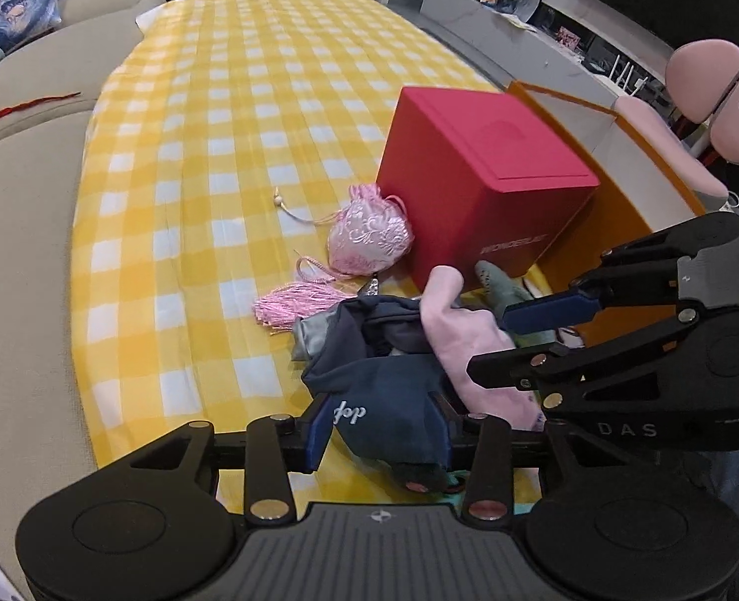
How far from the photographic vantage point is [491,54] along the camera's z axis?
171.6 centimetres

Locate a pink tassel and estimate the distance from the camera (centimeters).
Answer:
[299, 307], 24.8 centimeters

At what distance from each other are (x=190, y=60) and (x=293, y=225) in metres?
0.393

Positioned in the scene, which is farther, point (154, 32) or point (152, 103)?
point (154, 32)

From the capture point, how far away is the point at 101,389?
18.8 cm

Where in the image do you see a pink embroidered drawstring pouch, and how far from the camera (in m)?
(369, 234), 0.254 m

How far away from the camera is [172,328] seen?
0.225 m

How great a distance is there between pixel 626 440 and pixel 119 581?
123 millimetres

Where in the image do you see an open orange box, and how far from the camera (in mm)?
[622,219], 221 mm

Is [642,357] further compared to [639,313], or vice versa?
[639,313]

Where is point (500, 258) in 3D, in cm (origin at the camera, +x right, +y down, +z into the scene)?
(9.5, -3.1, 25.9)

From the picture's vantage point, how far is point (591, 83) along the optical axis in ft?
4.092

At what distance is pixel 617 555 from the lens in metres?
0.037

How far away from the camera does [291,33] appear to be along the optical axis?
1.706 ft

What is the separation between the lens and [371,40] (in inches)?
21.83

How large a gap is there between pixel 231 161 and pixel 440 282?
0.242 m

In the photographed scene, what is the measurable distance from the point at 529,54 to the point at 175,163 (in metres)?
1.930

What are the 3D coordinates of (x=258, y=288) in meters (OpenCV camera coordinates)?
(-0.078, -0.009, 0.255)

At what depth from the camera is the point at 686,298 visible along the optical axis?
0.314 feet

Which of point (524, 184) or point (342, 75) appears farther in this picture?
point (342, 75)
